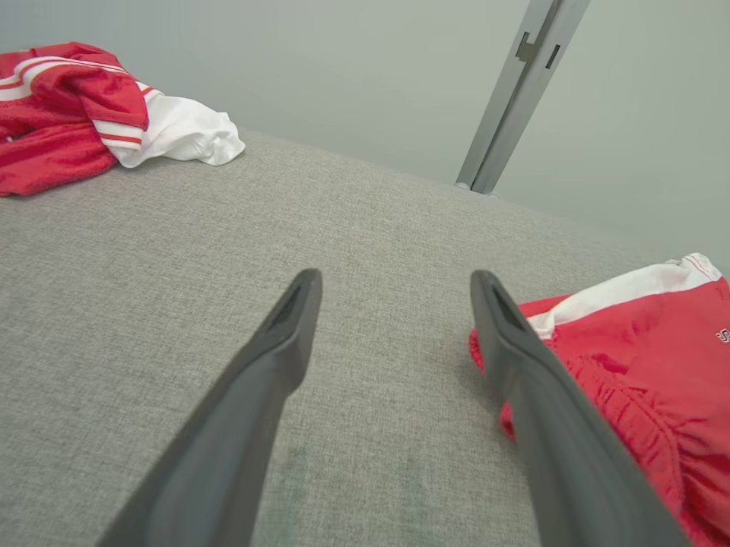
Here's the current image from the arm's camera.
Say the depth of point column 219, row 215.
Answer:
~25.3 cm.
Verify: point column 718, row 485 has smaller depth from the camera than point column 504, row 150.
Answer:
Yes.
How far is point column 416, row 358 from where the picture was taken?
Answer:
~20.1 cm.
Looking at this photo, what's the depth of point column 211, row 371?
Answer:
~17.4 cm.
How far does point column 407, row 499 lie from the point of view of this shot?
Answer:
~15.3 cm.
